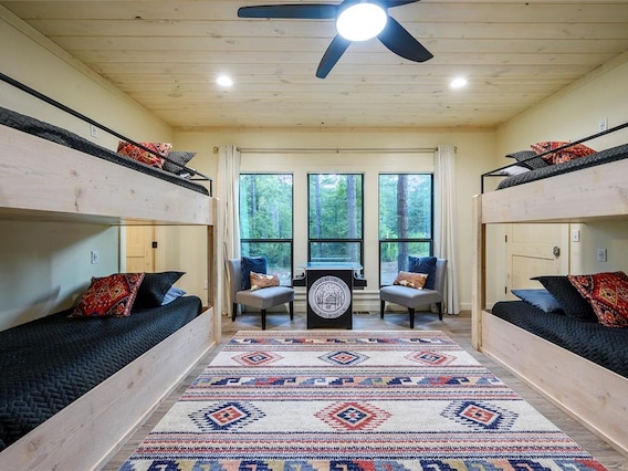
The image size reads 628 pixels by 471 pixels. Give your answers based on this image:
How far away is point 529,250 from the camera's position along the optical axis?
12.0 ft

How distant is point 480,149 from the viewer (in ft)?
14.1

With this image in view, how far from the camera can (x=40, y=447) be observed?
1.15m

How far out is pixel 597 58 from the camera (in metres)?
2.57

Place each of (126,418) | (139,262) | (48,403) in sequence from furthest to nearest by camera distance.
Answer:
(139,262) > (126,418) > (48,403)

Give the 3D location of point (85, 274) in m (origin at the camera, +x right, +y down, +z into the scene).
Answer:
(-2.03, 0.35, 2.84)

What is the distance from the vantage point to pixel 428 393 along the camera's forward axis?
207cm

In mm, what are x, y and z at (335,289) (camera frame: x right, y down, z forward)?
(251, 617, 3596)

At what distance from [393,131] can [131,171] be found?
138 inches

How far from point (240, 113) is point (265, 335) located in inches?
103

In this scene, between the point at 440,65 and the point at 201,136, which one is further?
the point at 201,136

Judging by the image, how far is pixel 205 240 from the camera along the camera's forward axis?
4344 millimetres

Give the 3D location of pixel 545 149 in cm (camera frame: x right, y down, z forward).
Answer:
(179, -66, 237)

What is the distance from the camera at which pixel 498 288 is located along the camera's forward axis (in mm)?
4210

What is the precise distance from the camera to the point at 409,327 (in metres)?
3.57

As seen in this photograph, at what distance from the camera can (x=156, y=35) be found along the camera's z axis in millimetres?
2359

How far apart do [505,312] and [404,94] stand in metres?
2.34

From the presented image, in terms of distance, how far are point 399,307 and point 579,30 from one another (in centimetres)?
330

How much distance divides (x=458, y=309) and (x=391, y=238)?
50.4 inches

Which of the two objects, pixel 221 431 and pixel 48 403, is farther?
pixel 221 431

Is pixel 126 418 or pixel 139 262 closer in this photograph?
pixel 126 418

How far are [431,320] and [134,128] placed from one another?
413 centimetres

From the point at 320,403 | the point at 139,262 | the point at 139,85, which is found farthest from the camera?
the point at 139,262
